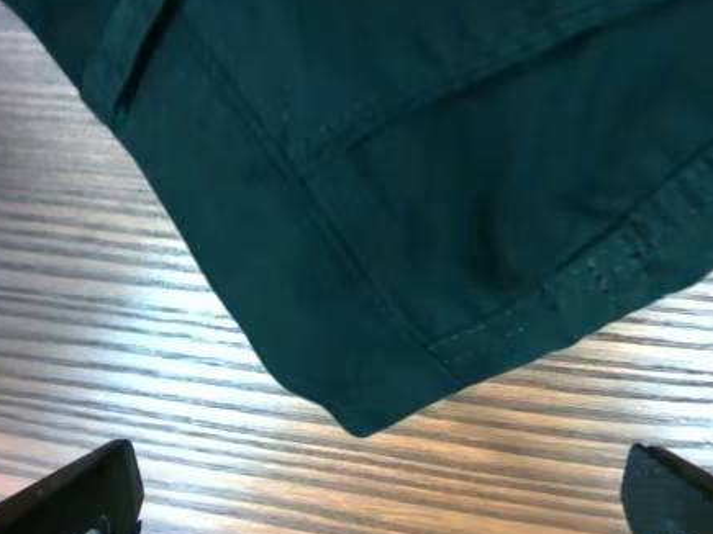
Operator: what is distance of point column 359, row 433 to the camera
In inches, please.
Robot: Approximately 6.7 in
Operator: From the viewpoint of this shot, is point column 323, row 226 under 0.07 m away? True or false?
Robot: False
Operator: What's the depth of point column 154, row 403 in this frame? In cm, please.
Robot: Approximately 18.5 cm
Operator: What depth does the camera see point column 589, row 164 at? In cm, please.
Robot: Approximately 12.4 cm
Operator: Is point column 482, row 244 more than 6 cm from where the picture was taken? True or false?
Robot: True
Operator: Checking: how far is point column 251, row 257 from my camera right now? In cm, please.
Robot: Approximately 15.4 cm
